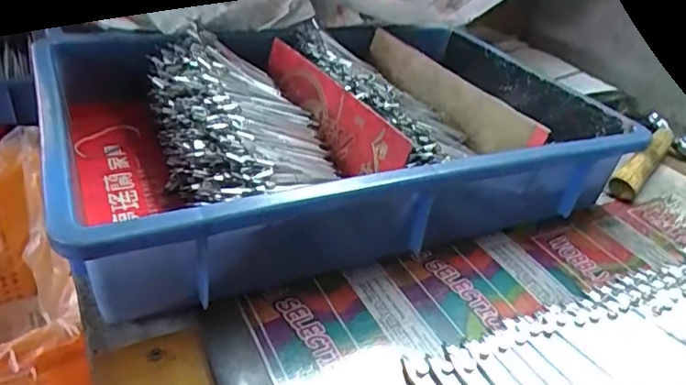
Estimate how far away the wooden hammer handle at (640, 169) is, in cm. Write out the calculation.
Edge pixels: (667, 128), (615, 198)
Actual size ≈ 8.3 cm
Size in the image = √((667 − 615)² + (198 − 128)²) = 87 px
Focal length ≈ 550 px
Distance = focal length × actual size / size in the image = 550 × 8.3 / 87 = 52.5 cm
